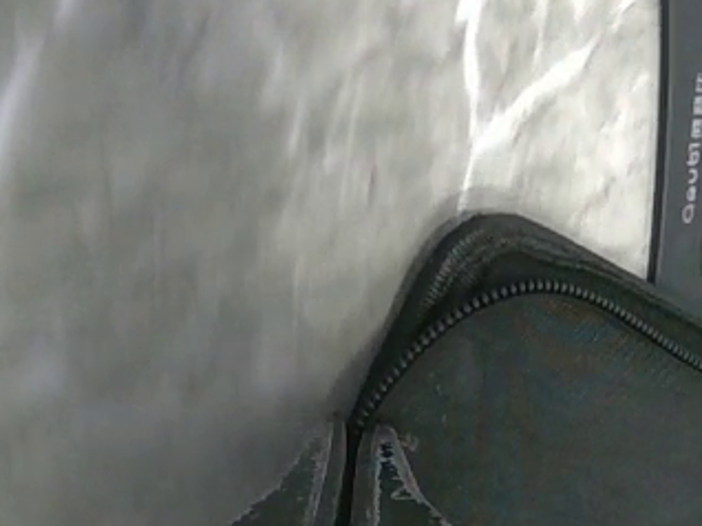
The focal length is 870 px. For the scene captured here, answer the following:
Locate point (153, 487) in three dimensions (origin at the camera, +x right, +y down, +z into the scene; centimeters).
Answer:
(-3.2, 3.7, 14.1)

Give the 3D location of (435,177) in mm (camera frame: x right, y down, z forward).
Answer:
(15, -15, 154)

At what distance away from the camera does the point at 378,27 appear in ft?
0.473

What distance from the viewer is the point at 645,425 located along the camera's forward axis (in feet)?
0.606

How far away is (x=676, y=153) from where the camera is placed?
17.8cm

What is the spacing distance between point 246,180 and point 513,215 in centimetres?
5.2

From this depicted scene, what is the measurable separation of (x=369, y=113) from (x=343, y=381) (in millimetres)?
46

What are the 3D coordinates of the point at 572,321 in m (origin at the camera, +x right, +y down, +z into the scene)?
(0.044, 0.012, 0.170)

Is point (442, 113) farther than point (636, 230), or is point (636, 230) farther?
point (636, 230)

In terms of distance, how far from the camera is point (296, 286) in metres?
0.146

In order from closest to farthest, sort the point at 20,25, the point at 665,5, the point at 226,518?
the point at 20,25, the point at 226,518, the point at 665,5

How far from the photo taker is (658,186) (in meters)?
0.177

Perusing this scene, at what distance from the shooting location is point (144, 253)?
13.4 centimetres

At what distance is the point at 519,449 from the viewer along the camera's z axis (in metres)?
0.171

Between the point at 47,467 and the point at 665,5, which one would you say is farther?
the point at 665,5

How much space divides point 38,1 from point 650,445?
147mm

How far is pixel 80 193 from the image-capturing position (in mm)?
128

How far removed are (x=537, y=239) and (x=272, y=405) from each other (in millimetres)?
59

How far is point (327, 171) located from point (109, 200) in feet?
0.116

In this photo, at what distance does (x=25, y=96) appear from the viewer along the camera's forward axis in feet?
0.404

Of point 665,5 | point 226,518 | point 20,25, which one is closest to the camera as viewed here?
point 20,25

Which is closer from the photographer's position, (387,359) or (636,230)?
(387,359)

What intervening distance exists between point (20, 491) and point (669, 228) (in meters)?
0.134
